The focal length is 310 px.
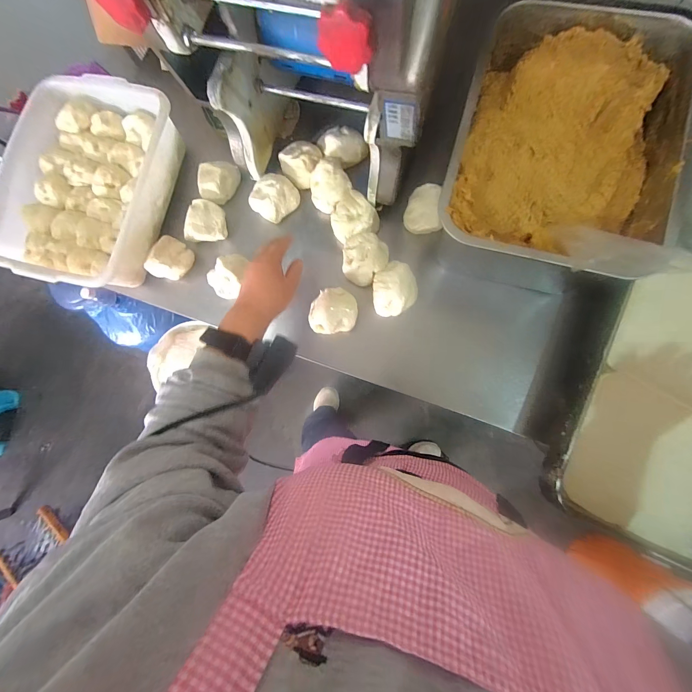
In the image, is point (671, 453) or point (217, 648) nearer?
point (217, 648)

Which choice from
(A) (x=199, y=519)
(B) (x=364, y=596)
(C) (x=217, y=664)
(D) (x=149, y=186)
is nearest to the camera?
(C) (x=217, y=664)

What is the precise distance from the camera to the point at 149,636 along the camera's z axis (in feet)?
0.422

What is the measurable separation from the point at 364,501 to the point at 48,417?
1825 millimetres

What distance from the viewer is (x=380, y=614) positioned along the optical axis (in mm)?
161

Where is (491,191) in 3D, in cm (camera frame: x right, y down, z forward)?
(20.1, -21.4, 42.3)

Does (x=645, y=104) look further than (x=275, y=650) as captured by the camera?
Yes

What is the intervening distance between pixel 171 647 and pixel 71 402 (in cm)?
174.5

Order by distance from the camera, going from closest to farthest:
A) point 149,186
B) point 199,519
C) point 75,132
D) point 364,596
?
point 364,596 → point 199,519 → point 149,186 → point 75,132

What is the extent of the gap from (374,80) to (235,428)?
1.239ft

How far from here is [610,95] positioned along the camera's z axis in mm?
389

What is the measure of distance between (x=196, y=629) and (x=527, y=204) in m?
0.533

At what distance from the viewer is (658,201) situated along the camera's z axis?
361 millimetres

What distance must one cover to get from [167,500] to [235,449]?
140 millimetres

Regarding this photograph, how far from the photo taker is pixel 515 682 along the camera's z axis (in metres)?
0.147

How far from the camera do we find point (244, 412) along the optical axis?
0.355 m

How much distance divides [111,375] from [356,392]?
3.779 feet

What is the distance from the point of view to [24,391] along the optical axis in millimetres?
1439

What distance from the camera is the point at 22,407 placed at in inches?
56.51

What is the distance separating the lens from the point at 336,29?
8.88 inches

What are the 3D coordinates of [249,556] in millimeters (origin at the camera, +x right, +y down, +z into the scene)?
(-56, 121, 177)

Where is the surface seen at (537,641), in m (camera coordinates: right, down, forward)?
(0.103, 0.160, 0.166)

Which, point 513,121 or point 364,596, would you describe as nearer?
point 364,596
